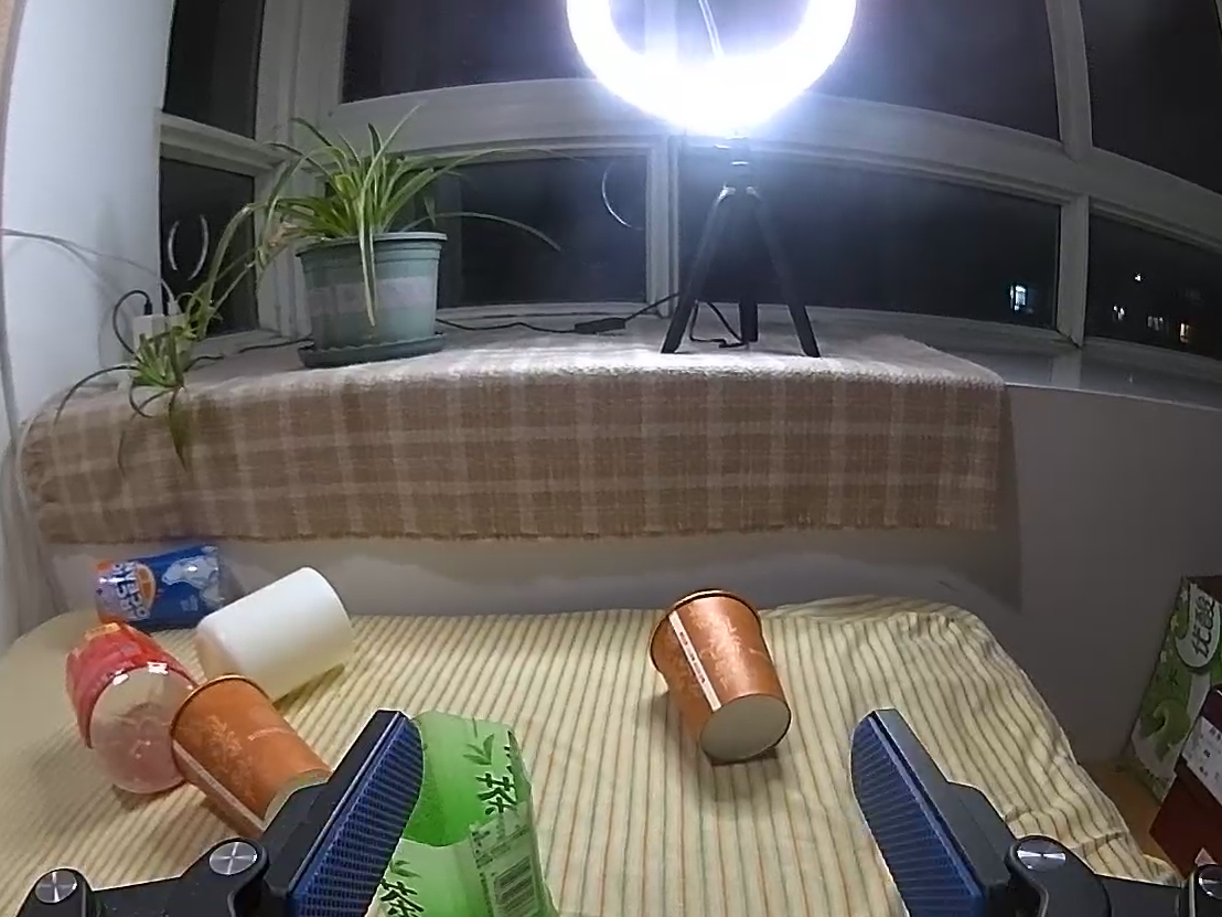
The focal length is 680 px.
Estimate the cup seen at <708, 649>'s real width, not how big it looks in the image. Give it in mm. 59mm
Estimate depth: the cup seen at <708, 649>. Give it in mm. 365mm
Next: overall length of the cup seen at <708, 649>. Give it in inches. 4.0in
